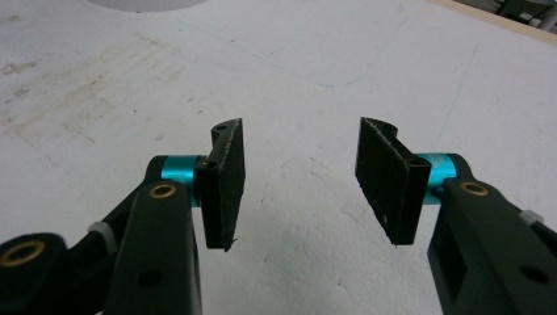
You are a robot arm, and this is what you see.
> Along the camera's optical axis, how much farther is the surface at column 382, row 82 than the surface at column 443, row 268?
The camera's distance to the surface at column 382, row 82 is greater than its distance to the surface at column 443, row 268 by 15.5 centimeters.
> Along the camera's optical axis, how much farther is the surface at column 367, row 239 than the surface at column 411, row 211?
The camera's distance to the surface at column 367, row 239 is greater than its distance to the surface at column 411, row 211 by 6.9 centimeters.
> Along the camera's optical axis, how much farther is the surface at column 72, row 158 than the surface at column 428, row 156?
The camera's distance to the surface at column 72, row 158 is greater than its distance to the surface at column 428, row 156 by 8.2 centimeters.
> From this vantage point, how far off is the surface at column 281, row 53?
The range from the camera to the surface at column 281, row 53 is 24.5 centimeters.
